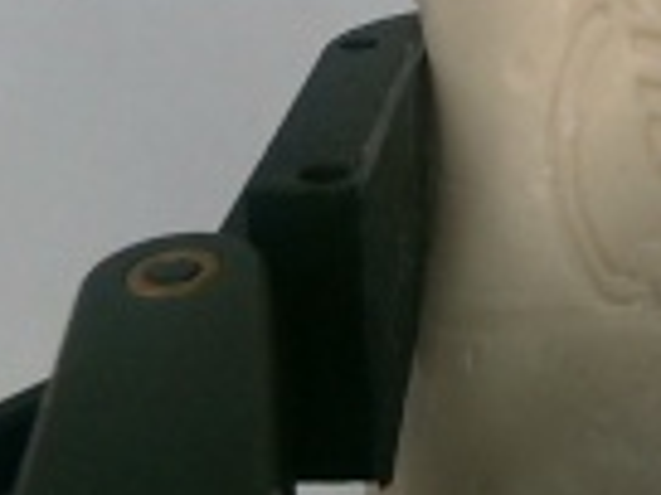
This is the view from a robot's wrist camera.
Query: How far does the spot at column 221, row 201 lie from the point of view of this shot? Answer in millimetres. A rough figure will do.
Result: 208
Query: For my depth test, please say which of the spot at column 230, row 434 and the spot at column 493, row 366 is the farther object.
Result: spot at column 493, row 366
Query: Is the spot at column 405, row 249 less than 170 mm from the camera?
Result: yep
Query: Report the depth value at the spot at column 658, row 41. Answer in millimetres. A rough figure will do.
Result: 83
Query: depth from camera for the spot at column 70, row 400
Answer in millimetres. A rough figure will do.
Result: 69
